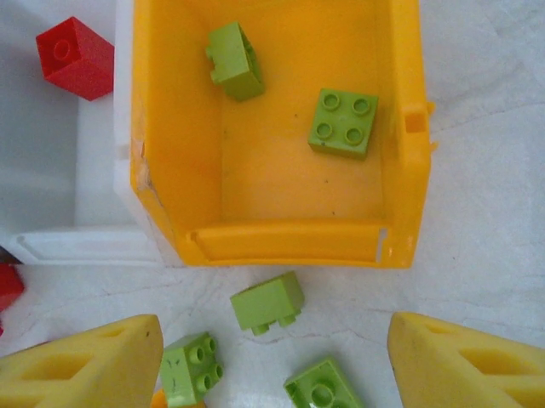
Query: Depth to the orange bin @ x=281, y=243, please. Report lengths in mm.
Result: 164 millimeters.
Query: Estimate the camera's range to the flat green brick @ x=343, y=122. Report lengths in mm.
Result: 178 millimeters.
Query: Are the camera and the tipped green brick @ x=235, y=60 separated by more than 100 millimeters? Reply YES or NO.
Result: YES.
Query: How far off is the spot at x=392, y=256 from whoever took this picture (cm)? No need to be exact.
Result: 15 centimeters.
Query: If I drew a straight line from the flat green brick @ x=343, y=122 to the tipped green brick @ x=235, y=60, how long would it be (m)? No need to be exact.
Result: 0.07 meters.
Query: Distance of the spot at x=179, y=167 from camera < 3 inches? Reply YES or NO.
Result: NO.
